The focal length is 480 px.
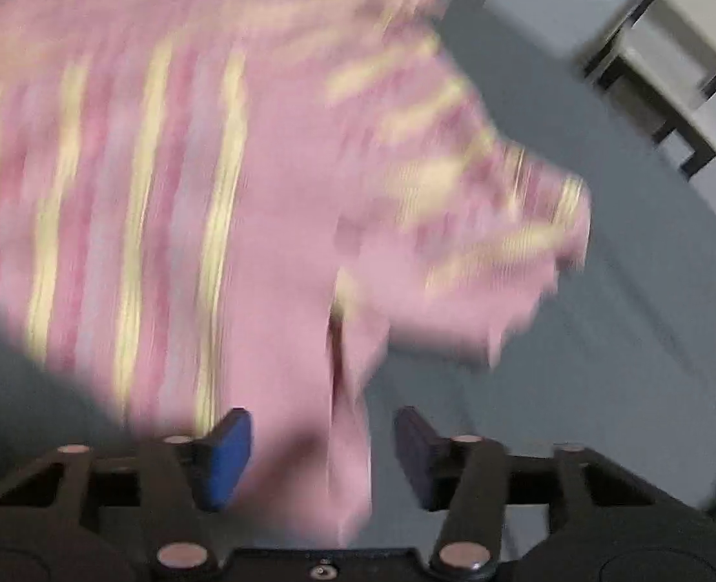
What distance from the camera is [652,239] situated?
1.195 ft

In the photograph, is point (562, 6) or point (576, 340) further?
point (562, 6)

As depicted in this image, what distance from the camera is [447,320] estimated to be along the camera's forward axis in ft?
0.776

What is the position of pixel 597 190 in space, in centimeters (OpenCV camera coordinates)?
(20.1, -8.4, 36.0)

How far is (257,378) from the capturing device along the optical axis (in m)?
0.189

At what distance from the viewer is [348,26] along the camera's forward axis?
338mm

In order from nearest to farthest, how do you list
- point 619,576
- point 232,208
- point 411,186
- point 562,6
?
point 619,576 < point 232,208 < point 411,186 < point 562,6

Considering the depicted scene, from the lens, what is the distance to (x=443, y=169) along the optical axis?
0.287 metres

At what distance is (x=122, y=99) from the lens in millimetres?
233

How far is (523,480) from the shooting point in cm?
8.5

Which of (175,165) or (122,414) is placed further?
(175,165)

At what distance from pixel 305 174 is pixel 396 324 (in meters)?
0.091

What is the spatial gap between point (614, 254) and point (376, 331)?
22.2cm

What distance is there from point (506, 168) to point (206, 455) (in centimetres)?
28.0

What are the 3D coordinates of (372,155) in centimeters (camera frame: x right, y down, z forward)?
(0.9, -7.8, 26.9)

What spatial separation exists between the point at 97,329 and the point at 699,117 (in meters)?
1.296

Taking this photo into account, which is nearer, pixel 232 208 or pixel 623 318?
pixel 232 208

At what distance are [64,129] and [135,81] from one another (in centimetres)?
5.6

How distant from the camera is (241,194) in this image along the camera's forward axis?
0.226m

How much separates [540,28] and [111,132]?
5.353ft

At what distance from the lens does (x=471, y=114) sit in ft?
1.077

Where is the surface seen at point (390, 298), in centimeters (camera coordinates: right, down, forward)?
(1.5, 0.4, 22.8)

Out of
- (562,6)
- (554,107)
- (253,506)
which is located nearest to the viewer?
(253,506)
